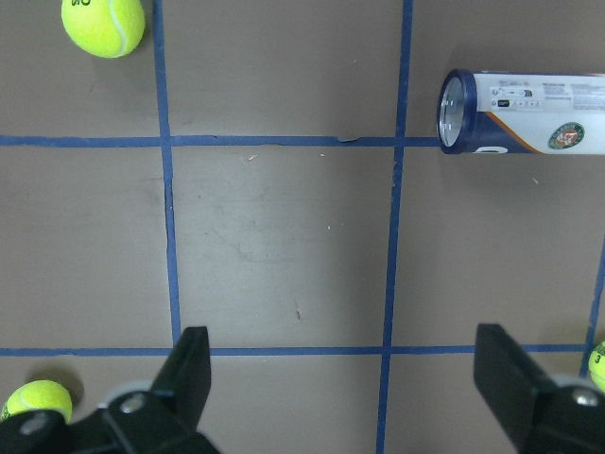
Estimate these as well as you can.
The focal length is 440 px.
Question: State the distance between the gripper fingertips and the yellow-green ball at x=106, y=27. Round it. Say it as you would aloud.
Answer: Thirty-five centimetres

